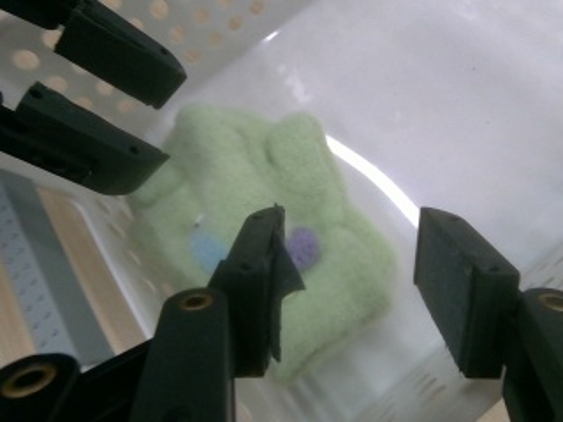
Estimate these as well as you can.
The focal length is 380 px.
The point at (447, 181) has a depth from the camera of 177 mm.
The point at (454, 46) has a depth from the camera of 199 mm.
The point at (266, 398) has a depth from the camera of 168 mm.
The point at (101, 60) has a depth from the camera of 149 mm.
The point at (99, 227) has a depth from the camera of 172 mm.
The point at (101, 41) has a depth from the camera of 143 mm.
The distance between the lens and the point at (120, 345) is 196 mm.
